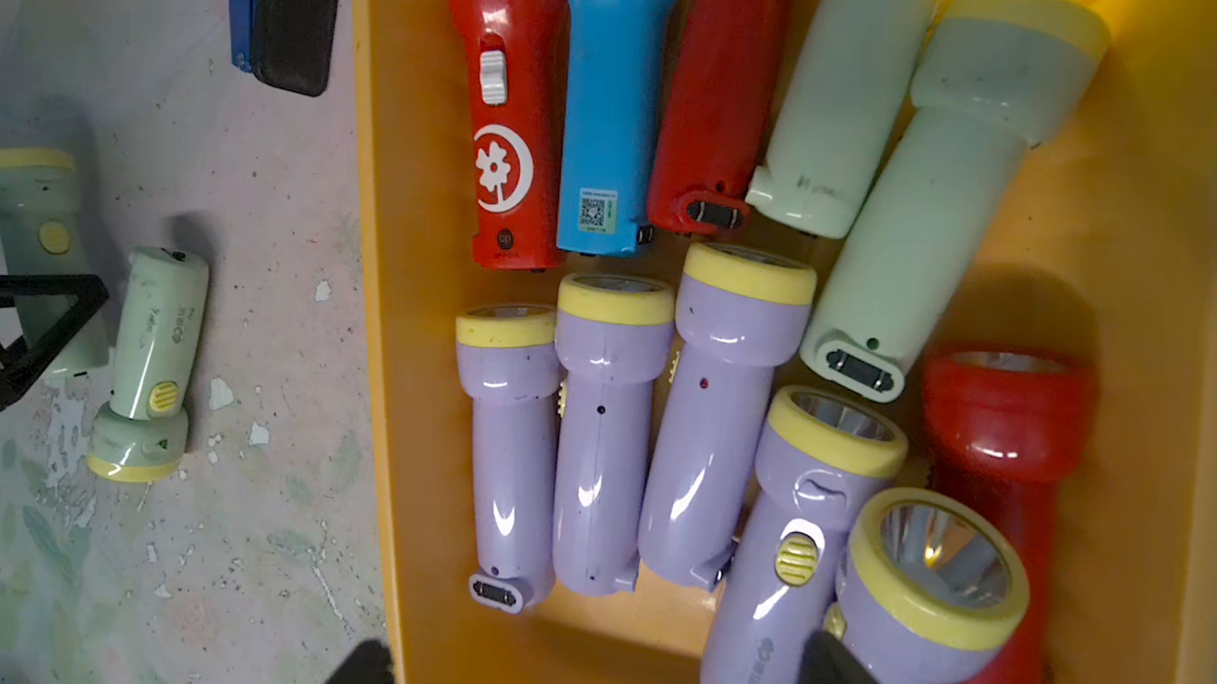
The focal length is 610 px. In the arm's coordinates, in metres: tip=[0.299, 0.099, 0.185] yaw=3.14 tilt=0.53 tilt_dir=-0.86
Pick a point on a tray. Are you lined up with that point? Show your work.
Tray: at (1170, 410)
Going straight down, the gripper lands at: (716, 439)
Error right in the picture ≈ 0.120 m
Error up in the picture ≈ 0.023 m
Picture right, in the arm's axes = (cos(yaw), sin(yaw)) = (cos(3.14), sin(3.14)) = (-1.000, 0.002)
Picture up, in the arm's axes = (-sin(yaw), cos(yaw)) = (-0.002, -1.000)
Move = error right × picture right + error up × picture up = 0.120 × (-1.000, 0.002) + 0.023 × (-0.002, -1.000) = (-0.120, -0.023) m
Goal = tip + move = (0.299, 0.099) + (-0.120, -0.023) = (0.179, 0.076) m
Distance to move = √((-0.120)² + (-0.023)²) = 0.122 m
Lined up (within 0.02 m)? 0.122 ≥ 0.02, so no
